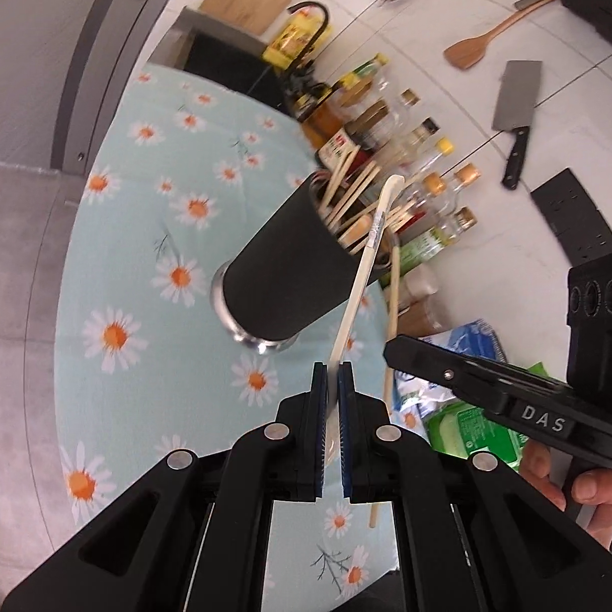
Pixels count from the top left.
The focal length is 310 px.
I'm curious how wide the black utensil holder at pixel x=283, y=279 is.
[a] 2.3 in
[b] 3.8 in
b
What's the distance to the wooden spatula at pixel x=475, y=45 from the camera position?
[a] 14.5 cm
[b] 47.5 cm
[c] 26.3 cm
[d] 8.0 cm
b
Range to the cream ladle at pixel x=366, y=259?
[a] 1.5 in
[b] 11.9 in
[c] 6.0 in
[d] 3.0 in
c
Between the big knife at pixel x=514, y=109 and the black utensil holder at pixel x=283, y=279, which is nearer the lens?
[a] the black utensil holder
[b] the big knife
a
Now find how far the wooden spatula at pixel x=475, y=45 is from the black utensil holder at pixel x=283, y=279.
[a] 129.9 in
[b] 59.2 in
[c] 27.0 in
c
